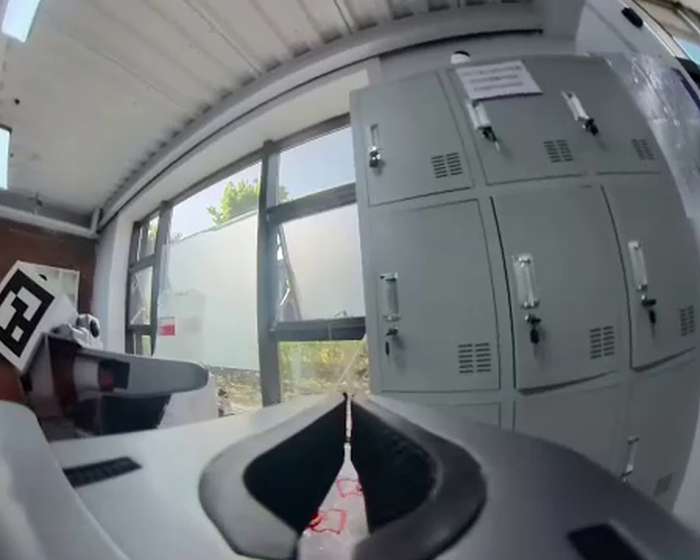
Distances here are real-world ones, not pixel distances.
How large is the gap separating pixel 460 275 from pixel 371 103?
0.574m

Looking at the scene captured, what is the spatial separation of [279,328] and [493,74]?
62.98 inches

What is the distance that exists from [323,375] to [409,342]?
1.082 meters

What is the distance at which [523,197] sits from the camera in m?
0.440

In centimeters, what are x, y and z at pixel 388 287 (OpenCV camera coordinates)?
(8.9, 1.8, 53.2)

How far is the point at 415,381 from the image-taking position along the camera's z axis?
0.483m

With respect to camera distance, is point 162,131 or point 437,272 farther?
point 162,131

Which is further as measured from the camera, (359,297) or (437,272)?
(359,297)

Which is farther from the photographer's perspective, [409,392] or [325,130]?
[325,130]

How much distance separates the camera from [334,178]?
1.555 metres

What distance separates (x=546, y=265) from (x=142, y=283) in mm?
3691

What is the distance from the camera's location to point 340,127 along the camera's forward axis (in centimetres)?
158.5

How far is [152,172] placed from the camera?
6.335ft

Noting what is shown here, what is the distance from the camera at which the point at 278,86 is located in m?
1.339

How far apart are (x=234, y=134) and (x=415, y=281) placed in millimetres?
1940

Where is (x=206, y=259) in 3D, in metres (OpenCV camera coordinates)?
(-1.304, -0.181, 1.946)

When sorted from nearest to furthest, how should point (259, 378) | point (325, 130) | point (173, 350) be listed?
point (173, 350) → point (259, 378) → point (325, 130)

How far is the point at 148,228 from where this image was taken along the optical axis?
2.572 m

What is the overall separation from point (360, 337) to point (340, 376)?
32.5cm

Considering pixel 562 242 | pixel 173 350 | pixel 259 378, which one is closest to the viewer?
pixel 562 242

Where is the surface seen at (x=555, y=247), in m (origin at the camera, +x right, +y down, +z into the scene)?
(0.438, -0.068, 0.403)

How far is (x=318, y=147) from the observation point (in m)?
1.657

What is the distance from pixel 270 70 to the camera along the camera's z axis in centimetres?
135.8
